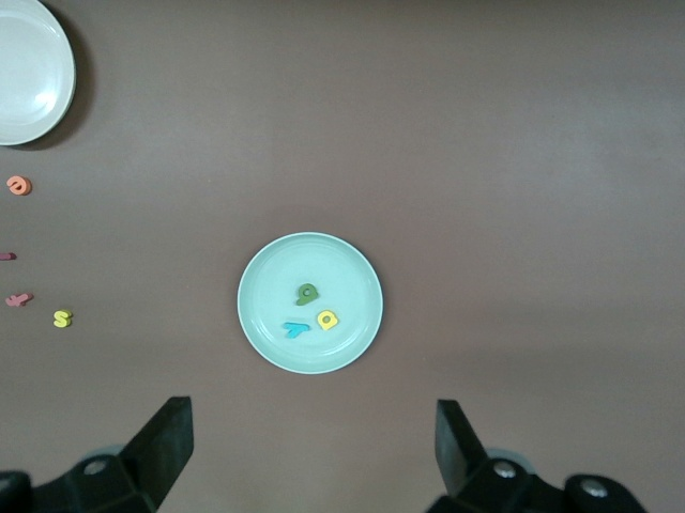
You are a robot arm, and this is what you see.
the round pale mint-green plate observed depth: 23 in
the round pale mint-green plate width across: 8 in
